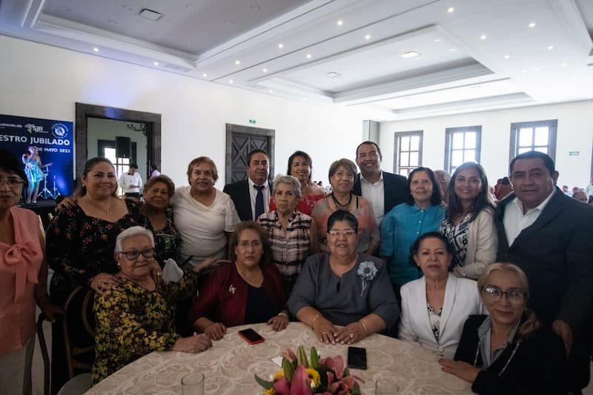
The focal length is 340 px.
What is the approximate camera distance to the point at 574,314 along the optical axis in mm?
1835

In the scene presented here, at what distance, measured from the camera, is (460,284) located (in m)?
1.92

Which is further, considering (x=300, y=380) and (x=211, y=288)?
(x=211, y=288)

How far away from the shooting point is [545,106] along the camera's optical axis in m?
11.7

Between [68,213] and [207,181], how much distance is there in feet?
3.43

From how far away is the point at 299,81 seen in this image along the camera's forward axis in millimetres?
10148

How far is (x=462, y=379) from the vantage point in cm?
137

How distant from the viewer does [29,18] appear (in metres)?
5.54

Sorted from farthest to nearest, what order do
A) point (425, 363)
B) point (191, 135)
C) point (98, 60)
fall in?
point (191, 135)
point (98, 60)
point (425, 363)

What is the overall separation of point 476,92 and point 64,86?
11091 mm

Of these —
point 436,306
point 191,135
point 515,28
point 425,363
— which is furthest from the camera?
point 191,135

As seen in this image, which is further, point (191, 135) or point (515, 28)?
point (191, 135)

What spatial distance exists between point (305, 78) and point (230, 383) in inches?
371

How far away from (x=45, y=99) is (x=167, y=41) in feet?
8.77

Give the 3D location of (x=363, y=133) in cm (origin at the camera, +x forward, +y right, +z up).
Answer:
(1458, 289, 278)

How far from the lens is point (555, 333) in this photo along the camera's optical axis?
166cm

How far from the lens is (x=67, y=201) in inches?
86.4

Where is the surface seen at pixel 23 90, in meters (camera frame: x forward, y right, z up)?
(6.53, -5.26, 2.06)

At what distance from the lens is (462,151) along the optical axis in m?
13.6

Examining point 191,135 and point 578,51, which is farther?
point 191,135

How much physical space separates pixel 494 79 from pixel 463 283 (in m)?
8.80

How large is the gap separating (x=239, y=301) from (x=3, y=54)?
24.1 ft

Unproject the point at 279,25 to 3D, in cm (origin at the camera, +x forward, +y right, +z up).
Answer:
(590, -30, 299)
